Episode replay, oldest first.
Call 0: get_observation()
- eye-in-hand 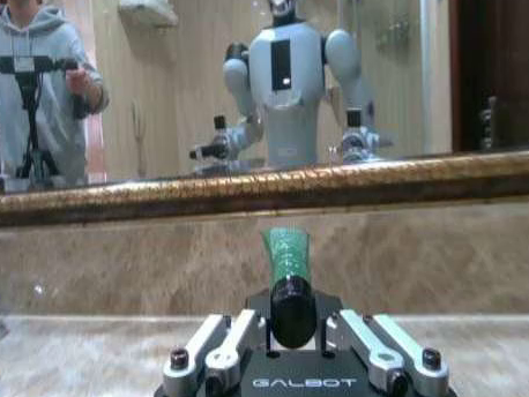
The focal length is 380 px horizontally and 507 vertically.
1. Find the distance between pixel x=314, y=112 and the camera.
4.7 ft.
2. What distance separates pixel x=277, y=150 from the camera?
4.8 ft.
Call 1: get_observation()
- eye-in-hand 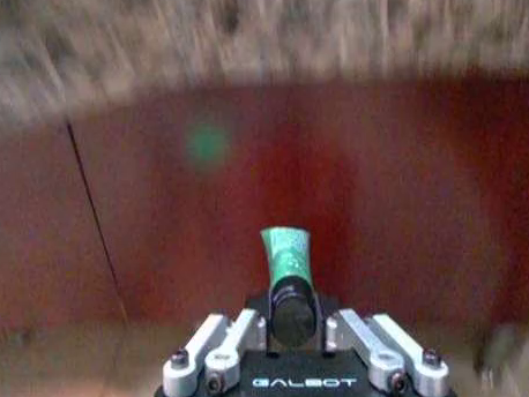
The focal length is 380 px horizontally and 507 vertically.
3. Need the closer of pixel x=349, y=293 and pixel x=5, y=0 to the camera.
Pixel x=5, y=0.
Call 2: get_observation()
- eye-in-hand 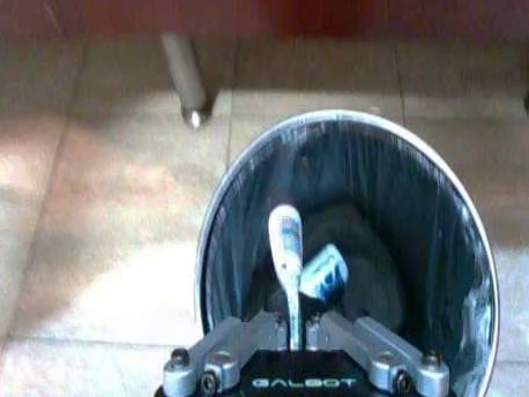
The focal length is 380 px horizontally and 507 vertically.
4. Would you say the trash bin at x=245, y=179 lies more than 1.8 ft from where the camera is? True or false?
False.
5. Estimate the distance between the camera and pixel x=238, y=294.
1.3 ft.
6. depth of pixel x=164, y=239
2.0 ft.
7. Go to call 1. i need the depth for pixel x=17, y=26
1.3 ft.
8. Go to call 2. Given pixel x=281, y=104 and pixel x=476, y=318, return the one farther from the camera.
Pixel x=281, y=104.
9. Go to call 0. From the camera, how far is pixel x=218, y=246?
2.0 ft.
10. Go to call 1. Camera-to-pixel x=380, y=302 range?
2.0 ft.
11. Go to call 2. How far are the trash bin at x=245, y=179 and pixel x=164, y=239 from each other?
1.0 ft.
